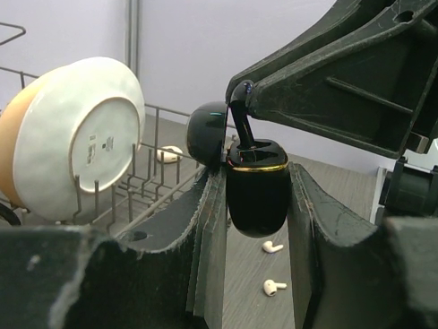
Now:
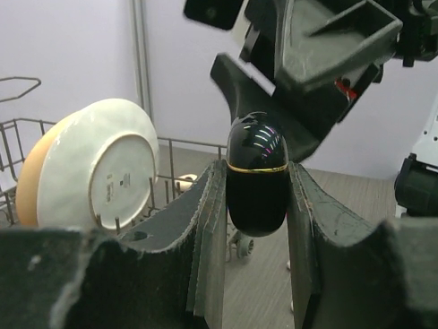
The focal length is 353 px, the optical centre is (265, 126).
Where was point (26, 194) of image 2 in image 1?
[2, 146]
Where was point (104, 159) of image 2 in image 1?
[88, 119]
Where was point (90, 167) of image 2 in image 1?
[73, 126]
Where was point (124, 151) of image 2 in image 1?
[110, 113]
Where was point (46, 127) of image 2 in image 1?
[26, 80]
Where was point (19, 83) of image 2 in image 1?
[1, 30]
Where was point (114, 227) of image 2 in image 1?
[92, 190]
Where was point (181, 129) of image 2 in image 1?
[166, 99]
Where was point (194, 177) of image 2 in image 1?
[176, 149]
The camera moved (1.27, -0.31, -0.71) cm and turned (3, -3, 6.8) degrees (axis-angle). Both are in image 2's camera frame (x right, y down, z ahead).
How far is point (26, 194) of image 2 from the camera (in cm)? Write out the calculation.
In image 1: (2, 146)
Lens distortion: small
With the camera's turn undone = (2, 146) rotated by (-3, 3, -6.8) degrees = (33, 193)
Parallax in x = 33 - 26 = 7 px, too small to triangulate
Depth ≈ 38.1 cm
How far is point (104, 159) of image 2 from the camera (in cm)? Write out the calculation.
In image 1: (88, 119)
Lens distortion: small
With the camera's turn undone = (88, 119) rotated by (-3, 3, -6.8) degrees = (112, 157)
Parallax in x = 112 - 104 = 8 px, too small to triangulate
Depth ≈ 42.1 cm
